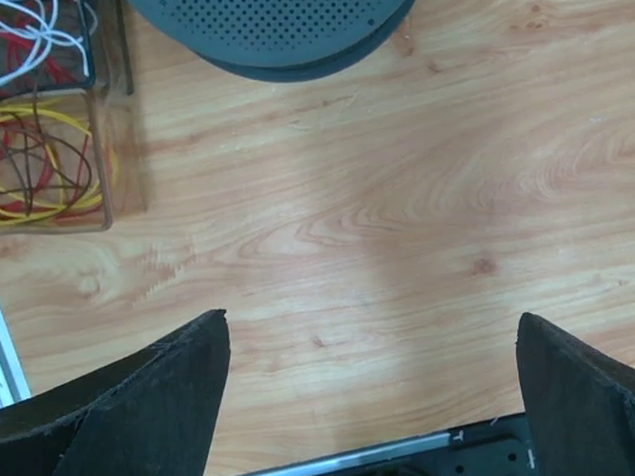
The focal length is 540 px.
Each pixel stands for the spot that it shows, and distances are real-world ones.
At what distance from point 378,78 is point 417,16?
0.155 feet

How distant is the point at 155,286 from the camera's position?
40.0 centimetres

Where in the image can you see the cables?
(25, 159)

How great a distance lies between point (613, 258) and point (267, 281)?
0.249 m

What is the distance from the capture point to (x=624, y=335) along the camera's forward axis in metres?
0.373

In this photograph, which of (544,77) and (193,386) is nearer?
(193,386)

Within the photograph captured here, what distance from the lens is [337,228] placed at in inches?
15.08

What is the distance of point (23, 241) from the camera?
0.404 m

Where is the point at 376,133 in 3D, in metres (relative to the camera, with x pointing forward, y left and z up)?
(0.372, -0.041, 0.072)

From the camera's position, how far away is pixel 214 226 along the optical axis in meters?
0.391

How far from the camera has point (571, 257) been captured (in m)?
0.370

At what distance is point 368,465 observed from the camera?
1.306ft

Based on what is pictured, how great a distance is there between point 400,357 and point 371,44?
218 millimetres

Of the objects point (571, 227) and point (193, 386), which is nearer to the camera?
point (193, 386)

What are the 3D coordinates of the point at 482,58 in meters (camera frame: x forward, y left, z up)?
(0.359, -0.112, 0.121)

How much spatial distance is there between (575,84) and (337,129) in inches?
6.52

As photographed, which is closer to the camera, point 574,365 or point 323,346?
point 574,365

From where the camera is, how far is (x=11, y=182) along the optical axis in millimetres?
390
